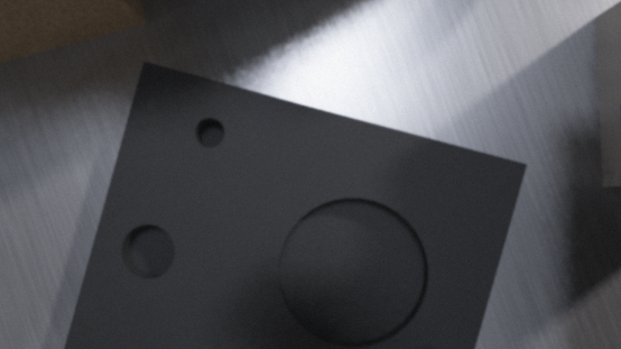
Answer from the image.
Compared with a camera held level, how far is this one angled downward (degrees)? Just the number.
87

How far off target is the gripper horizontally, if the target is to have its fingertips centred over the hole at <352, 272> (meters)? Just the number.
0.03

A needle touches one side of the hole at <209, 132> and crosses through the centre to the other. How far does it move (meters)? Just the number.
0.01

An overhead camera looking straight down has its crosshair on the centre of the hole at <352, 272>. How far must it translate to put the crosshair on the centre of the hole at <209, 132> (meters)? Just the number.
0.06

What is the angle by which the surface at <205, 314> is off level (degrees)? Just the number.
0

